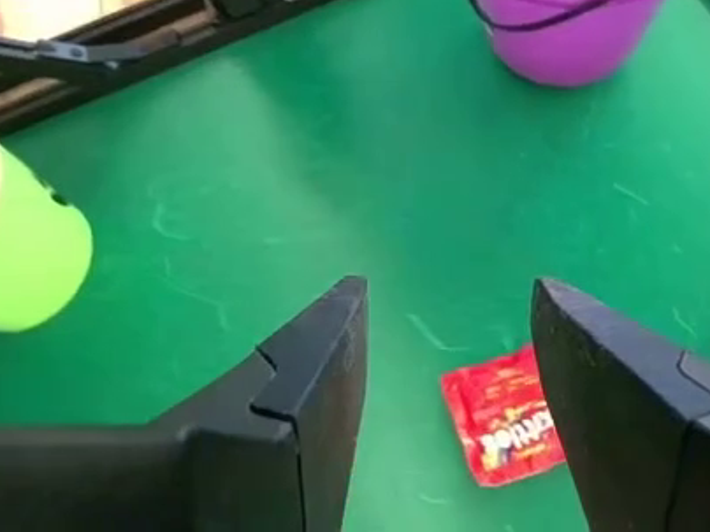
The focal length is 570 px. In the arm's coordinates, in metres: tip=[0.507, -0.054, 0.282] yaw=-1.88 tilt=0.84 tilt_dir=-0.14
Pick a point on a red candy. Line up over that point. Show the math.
Red candy: pixel (505, 416)
Where the gripper would land: (513, 441)
Gap right in the picture ≈ -0.003 m
Gap up in the picture ≈ 0.014 m
Picture right, in the arm's axes = (cos(yaw), sin(yaw)) = (cos(-1.88), sin(-1.88)) = (-0.304, -0.953)
Picture up, in the arm's axes = (-sin(yaw), cos(yaw)) = (0.953, -0.304)
Move = gap right × picture right + gap up × picture up = -0.003 × (-0.304, -0.953) + 0.014 × (0.953, -0.304) = (0.014, -0.001) m
Goal = tip + move = (0.507, -0.054) + (0.014, -0.001) = (0.521, -0.055) m
Distance to move = √(0.014² + (-0.001)²) = 0.014 m
Lined up before the move (within 0.02 m)? 0.014 < 0.02, so yes
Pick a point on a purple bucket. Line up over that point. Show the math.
Purple bucket: pixel (568, 48)
Where the gripper would land: (513, 441)
Gap right in the picture ≈ 0.057 m
Gap up in the picture ≈ 0.233 m
Picture right, in the arm's axes = (cos(yaw), sin(yaw)) = (cos(-1.88), sin(-1.88)) = (-0.304, -0.953)
Picture up, in the arm's axes = (-sin(yaw), cos(yaw)) = (0.953, -0.304)
Move = gap right × picture right + gap up × picture up = 0.057 × (-0.304, -0.953) + 0.233 × (0.953, -0.304) = (0.205, -0.125) m
Goal = tip + move = (0.507, -0.054) + (0.205, -0.125) = (0.712, -0.179) m
Distance to move = √(0.205² + (-0.125)²) = 0.240 m
Lined up before the move (within 0.02 m)? 0.240 ≥ 0.02, so no
